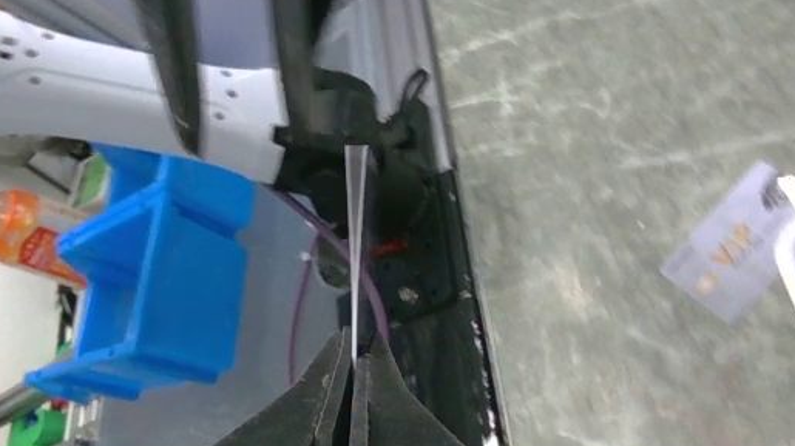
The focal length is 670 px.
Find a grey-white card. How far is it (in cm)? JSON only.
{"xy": [723, 270], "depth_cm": 38.0}
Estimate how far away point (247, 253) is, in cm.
68.7
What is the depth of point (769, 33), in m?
0.412
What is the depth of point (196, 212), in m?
0.641
